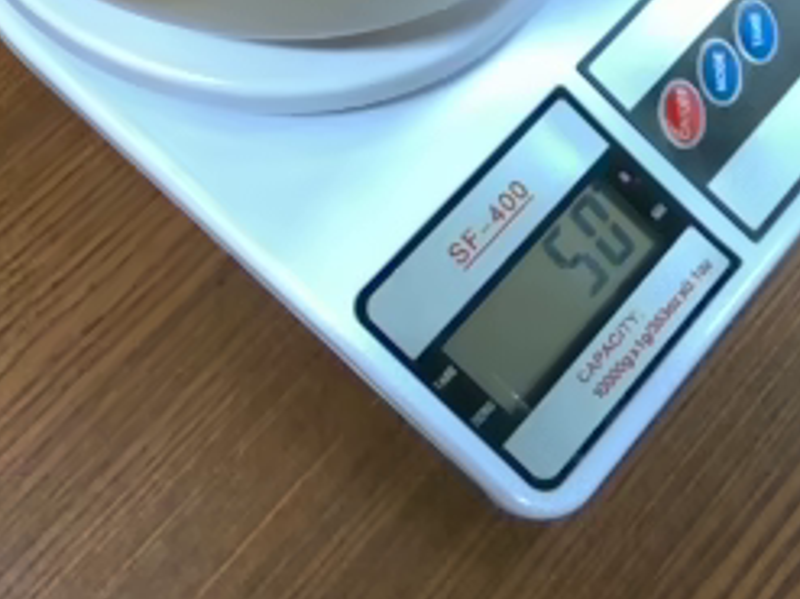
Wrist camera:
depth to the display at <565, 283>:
22.1 cm
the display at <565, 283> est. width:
2.0 cm
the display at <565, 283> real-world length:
5.0 cm
